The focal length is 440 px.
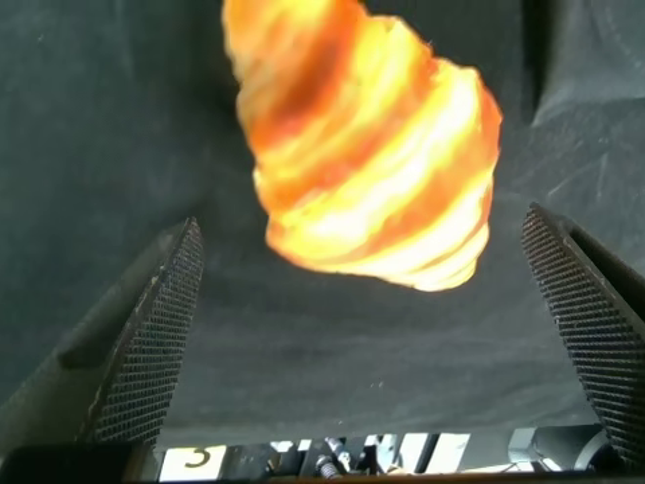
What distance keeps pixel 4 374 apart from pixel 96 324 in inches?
6.20

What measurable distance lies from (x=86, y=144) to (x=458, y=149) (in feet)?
0.363

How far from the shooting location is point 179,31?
0.384ft

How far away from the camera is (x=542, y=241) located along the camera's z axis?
4.32 inches

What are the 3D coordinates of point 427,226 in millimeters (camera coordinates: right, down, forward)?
(31, -5, 127)

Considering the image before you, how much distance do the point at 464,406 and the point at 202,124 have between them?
0.353m

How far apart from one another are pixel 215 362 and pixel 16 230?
120mm

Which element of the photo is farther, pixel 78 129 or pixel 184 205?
pixel 184 205

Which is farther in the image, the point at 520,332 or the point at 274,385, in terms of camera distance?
the point at 520,332

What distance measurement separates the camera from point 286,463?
1.476 feet

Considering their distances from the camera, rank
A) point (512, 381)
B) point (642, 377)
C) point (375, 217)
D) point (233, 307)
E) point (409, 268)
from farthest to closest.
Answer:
point (512, 381), point (233, 307), point (409, 268), point (375, 217), point (642, 377)

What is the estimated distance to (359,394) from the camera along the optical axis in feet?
1.017

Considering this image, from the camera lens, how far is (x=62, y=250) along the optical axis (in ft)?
0.516

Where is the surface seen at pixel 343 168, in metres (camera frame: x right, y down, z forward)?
(0.006, -0.020, 0.116)

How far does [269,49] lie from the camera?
4.16 inches

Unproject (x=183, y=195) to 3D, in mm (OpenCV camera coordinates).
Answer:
(-49, -16, 154)

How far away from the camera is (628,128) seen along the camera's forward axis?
18.7cm

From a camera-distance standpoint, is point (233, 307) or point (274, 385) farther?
point (274, 385)

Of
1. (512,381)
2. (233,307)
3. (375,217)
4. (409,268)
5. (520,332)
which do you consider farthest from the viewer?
(512,381)

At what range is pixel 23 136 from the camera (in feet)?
0.413

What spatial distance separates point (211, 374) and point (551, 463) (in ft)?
1.696

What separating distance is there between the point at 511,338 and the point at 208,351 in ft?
0.693

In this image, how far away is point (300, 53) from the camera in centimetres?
10.5
